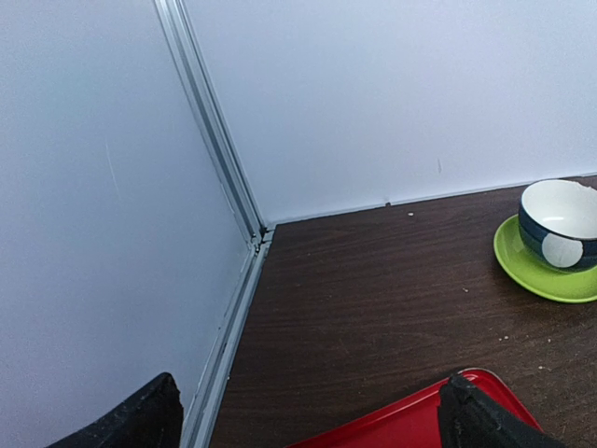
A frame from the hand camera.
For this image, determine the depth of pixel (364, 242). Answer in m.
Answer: 0.396 m
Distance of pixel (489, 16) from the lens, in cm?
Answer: 31.0 cm
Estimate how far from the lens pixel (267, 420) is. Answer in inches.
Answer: 8.9 in
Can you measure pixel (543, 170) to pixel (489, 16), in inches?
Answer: 10.3 in
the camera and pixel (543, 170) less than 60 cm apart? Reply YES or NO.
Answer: YES
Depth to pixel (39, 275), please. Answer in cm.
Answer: 15.6 cm
